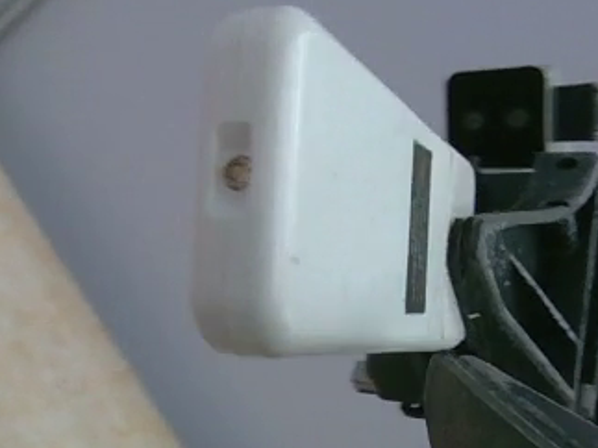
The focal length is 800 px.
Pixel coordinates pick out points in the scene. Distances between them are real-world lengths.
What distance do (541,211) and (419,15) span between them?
55.4cm

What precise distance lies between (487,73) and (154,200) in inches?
22.19

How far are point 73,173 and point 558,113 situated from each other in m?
0.638

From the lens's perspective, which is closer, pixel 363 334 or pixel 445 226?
pixel 363 334

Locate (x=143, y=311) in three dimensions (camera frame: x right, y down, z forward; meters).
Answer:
(-0.174, 0.098, 0.871)

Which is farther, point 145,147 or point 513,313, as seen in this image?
point 145,147

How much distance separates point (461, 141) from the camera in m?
0.353

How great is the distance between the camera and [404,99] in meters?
0.793

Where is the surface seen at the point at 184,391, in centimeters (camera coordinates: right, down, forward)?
(-12.8, 18.6, 87.0)

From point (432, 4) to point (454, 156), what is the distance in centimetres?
59.7

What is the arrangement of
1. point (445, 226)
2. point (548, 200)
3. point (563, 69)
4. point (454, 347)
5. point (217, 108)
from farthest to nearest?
point (563, 69), point (548, 200), point (454, 347), point (445, 226), point (217, 108)

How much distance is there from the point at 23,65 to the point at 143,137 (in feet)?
0.554

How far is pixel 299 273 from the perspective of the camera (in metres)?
0.125

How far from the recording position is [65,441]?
2.122 ft

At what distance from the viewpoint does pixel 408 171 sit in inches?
7.07

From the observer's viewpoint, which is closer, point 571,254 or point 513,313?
point 513,313

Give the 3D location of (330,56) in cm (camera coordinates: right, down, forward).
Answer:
(0.5, -2.8, 13.6)

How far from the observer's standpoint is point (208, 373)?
86.0 centimetres

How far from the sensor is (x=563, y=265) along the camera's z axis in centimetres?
28.2

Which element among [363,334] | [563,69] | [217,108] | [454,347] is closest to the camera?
[217,108]

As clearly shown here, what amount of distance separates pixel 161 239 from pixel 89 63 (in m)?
0.207

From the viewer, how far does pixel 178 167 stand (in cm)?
84.9

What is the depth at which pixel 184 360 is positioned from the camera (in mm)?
865
